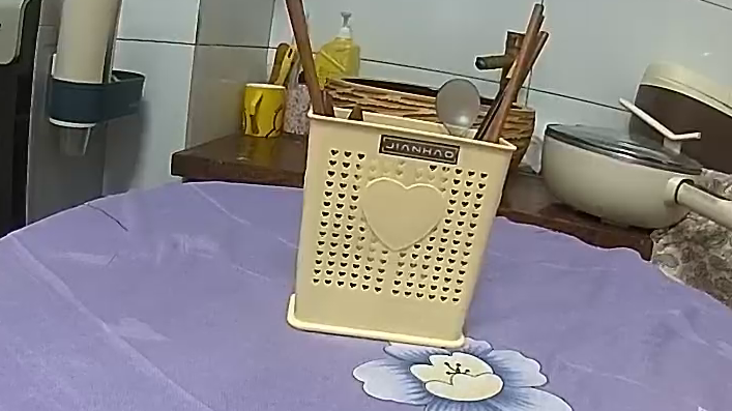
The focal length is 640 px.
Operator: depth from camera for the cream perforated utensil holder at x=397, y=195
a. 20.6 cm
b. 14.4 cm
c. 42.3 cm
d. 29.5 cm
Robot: c.
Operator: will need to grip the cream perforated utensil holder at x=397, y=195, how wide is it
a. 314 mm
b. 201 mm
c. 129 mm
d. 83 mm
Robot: c.
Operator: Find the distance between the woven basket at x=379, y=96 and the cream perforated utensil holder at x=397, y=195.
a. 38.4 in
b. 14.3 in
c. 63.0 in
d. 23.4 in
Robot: d.
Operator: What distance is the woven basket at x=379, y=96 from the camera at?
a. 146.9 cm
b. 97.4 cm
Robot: b.
